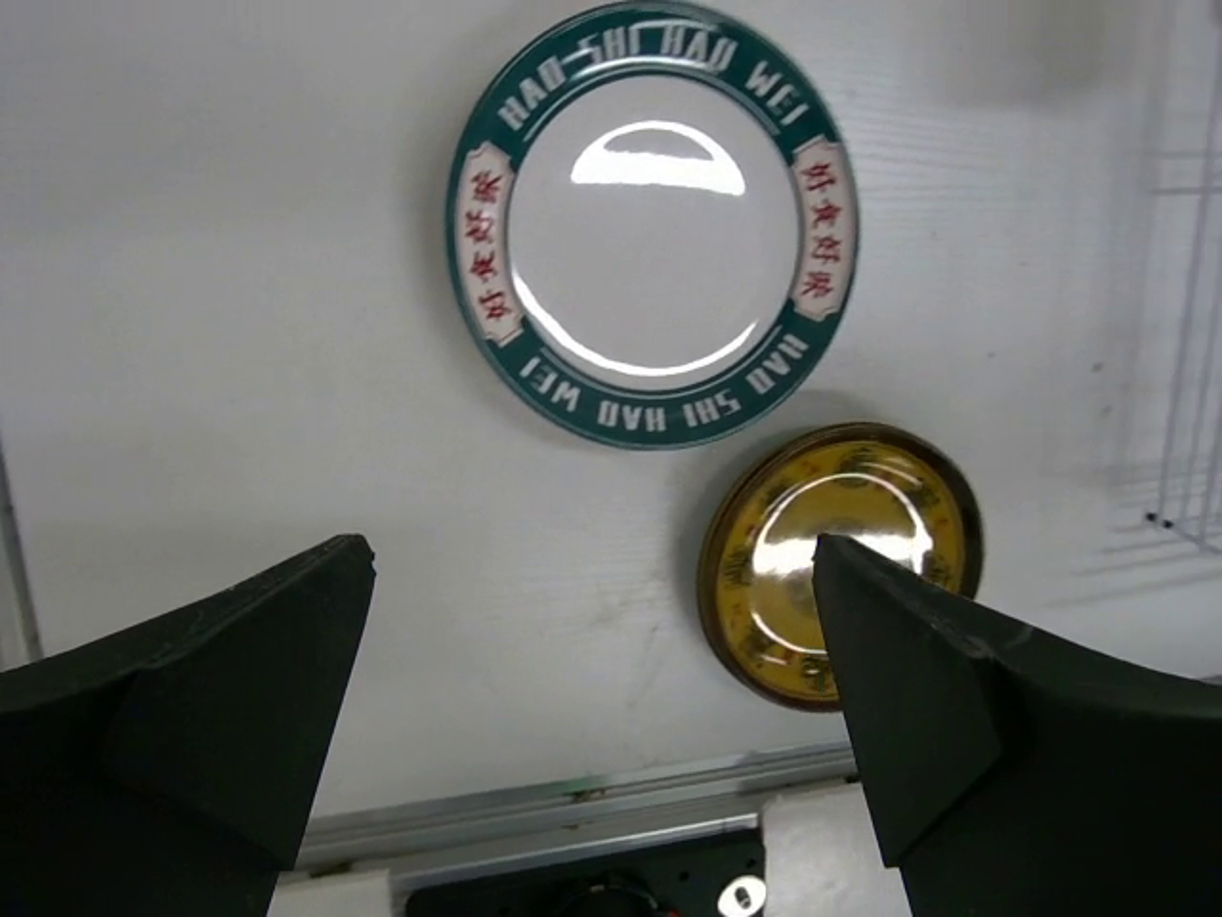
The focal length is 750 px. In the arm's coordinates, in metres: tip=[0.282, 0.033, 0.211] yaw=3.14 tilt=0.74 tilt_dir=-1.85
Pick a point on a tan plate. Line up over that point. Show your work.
Tan plate: pixel (867, 482)
Spot straight below the gripper: (497, 428)
Error right in the image: about 0.180 m
Error up in the image: about -0.033 m
Image right, in the arm's axes = (cos(yaw), sin(yaw)) = (cos(3.14), sin(3.14)) = (-1.000, 0.002)
Image up, in the arm's axes = (-sin(yaw), cos(yaw)) = (-0.002, -1.000)
Move = error right * image right + error up * image up = 0.180 * (-1.000, 0.002) + (-0.033) * (-0.002, -1.000) = (-0.180, 0.033) m
New position = tip + move = (0.282, 0.033) + (-0.180, 0.033) = (0.102, 0.066) m
Length of the move = sqrt((-0.180)^2 + 0.033^2) = 0.183 m
Lined up before moving (within 0.02 m)? 0.183 >= 0.02, so no
